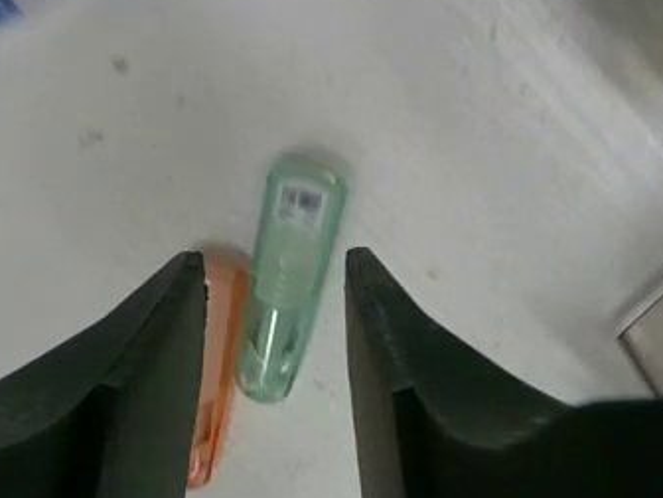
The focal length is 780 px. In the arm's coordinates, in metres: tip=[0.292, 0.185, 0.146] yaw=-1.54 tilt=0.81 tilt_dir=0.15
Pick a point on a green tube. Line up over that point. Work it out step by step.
Green tube: at (304, 200)
Where the gripper would land: (329, 200)
Error right in the picture ≈ -0.008 m
Error up in the picture ≈ -0.001 m
Picture right, in the arm's axes = (cos(yaw), sin(yaw)) = (cos(-1.54), sin(-1.54)) = (0.031, -1.000)
Picture up, in the arm's axes = (-sin(yaw), cos(yaw)) = (1.000, 0.031)
Move = error right · picture right + error up · picture up = -0.008 · (0.031, -1.000) + (-0.001) · (1.000, 0.031) = (-0.001, 0.008) m
Target = tip + move = (0.292, 0.185) + (-0.001, 0.008) = (0.291, 0.193) m
Distance to move = √((-0.001)² + 0.008²) = 0.008 m
Lined up before the move (within 0.02 m)? 0.008 < 0.02, so yes
